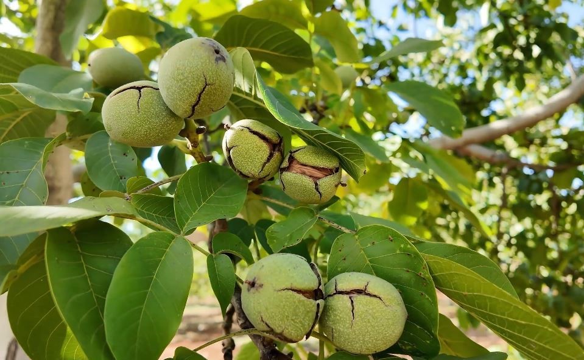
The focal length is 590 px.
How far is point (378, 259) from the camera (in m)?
0.314
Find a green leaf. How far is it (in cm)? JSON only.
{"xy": [313, 131], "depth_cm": 31.7}
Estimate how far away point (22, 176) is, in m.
0.347
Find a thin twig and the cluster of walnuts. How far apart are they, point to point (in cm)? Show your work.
Thin twig: pixel (163, 229), depth ≈ 31.8 cm
Cluster of walnuts: pixel (252, 157), depth ≈ 33.9 cm
Gap across the image ≈ 6.1 cm
Depth gap = 33.9 - 31.8 = 2.1 cm
Distance = √(gap across the image² + depth gap²) = √(6.1² + 2.1²) = 6.5 cm
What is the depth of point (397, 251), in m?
0.304
